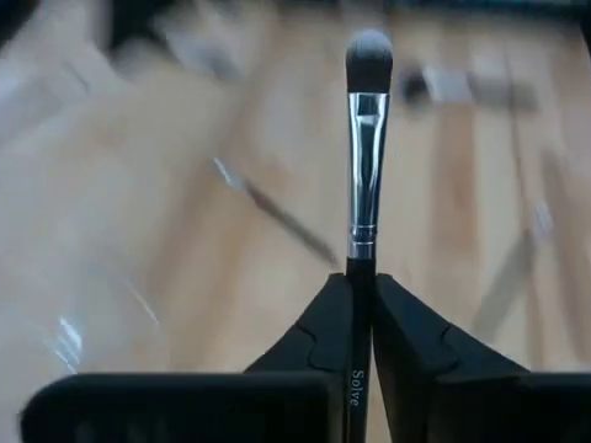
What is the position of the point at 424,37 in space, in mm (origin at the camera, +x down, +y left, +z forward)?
(-240, -168, 507)

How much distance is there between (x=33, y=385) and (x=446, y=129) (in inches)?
16.11

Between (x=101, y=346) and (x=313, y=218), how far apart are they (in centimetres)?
18.5

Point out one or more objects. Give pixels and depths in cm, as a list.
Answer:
- silver-ferruled brush (363, 135): 9.0 cm

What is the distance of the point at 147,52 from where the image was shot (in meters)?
0.504

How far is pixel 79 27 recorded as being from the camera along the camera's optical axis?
1.778ft

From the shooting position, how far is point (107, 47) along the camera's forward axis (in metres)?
0.513

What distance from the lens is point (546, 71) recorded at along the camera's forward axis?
0.459m

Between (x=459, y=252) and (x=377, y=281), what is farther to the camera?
(x=459, y=252)

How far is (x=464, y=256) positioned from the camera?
1.038 ft

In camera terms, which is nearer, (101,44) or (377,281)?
(377,281)

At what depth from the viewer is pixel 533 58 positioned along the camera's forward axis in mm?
475

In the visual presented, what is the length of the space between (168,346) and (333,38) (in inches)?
16.39

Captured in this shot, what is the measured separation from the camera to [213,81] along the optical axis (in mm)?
465

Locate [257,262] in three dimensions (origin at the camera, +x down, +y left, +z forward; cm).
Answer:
(3.3, 2.9, 32.3)

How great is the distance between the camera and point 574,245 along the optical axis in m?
0.316

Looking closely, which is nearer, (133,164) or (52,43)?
(133,164)

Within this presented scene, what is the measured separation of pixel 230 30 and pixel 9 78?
0.262 m
